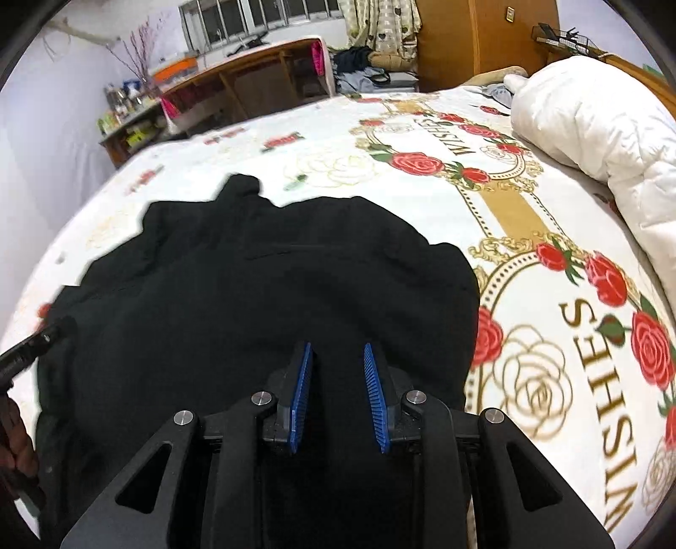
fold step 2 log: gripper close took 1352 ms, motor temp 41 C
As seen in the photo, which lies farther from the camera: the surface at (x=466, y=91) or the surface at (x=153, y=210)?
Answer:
surface at (x=466, y=91)
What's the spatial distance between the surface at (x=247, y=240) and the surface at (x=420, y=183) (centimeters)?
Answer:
25.4
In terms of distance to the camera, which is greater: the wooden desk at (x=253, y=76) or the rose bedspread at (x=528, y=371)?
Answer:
wooden desk
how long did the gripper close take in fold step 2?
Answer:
1352 ms
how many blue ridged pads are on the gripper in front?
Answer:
Two
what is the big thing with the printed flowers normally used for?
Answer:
It's a bedspread, used to cover a bed.
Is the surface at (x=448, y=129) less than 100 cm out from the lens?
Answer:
yes
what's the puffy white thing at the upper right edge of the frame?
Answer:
It looks like a bundled white quilt or pillow.
